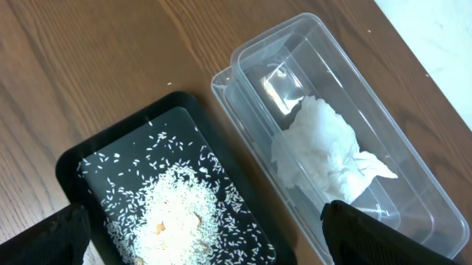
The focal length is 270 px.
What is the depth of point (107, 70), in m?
0.382
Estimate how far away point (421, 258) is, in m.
0.059
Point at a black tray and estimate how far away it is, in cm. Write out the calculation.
Location: (104, 145)
Endpoints: (101, 255), (243, 175)
Span in the image = sqrt((243 - 101)**2 + (255 - 175)**2) = 163 px
True span ~ 19.9 cm
Distance = focal length * true span / span in the image = 270 * 19.9 / 163 = 33.0 cm
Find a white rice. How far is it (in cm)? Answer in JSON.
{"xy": [178, 213], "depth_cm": 34.9}
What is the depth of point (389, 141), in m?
0.338
